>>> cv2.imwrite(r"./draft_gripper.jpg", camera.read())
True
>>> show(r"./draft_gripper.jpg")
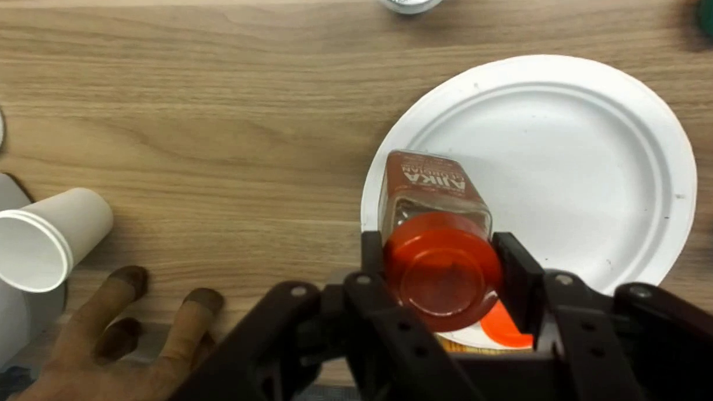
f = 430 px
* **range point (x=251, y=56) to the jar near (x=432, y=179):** 16.5cm
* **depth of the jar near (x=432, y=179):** 19.5cm
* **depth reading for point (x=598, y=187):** 29.5cm
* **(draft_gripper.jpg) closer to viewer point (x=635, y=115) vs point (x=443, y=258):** point (x=443, y=258)
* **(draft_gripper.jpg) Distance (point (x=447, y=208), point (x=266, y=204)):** 19.2cm
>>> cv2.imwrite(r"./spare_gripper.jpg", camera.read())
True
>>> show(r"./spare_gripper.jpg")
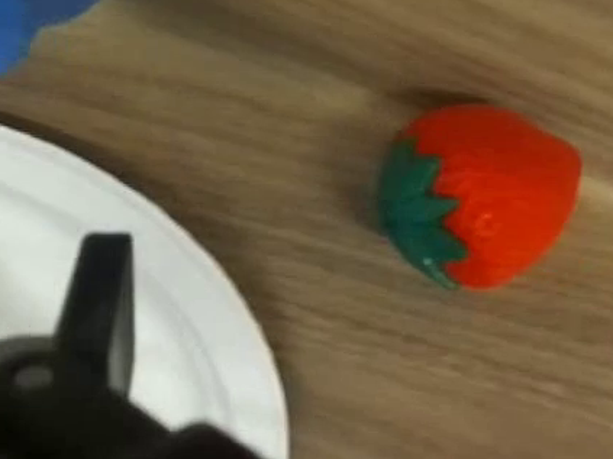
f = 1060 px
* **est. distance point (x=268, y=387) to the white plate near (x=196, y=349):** 2.3cm
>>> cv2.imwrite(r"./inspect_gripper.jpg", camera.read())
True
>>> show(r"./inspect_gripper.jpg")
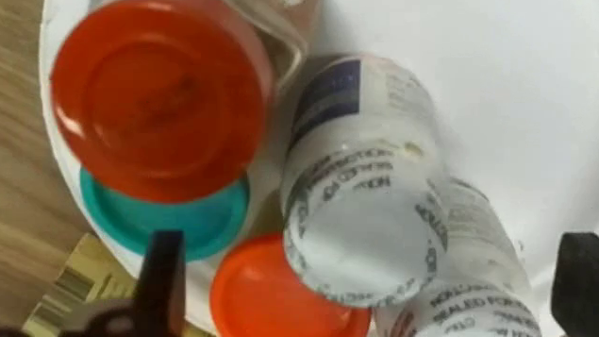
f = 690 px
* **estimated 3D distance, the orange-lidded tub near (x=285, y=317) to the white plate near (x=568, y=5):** 13.1cm
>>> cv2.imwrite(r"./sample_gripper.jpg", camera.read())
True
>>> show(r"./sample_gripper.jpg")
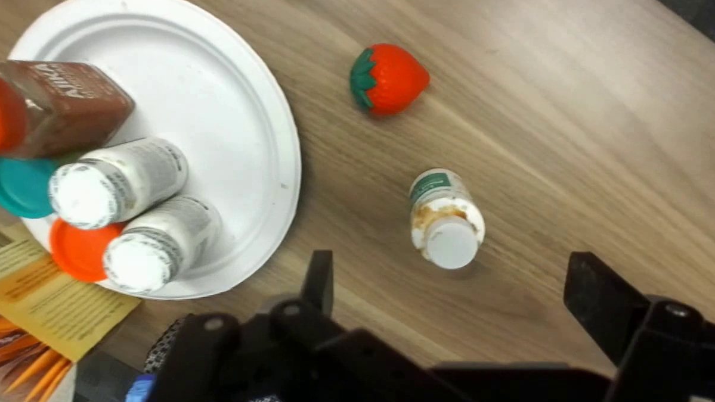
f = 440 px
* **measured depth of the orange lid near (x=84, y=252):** 29.9cm
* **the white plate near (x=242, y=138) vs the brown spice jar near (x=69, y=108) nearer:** the brown spice jar
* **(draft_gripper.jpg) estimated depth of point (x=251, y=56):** 28.8cm
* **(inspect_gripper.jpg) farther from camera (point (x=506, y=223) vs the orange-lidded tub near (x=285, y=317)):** point (x=506, y=223)
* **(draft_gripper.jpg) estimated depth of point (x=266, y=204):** 33.1cm
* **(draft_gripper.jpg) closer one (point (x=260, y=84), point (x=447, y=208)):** point (x=447, y=208)
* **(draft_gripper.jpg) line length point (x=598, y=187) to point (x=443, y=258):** 20.5cm
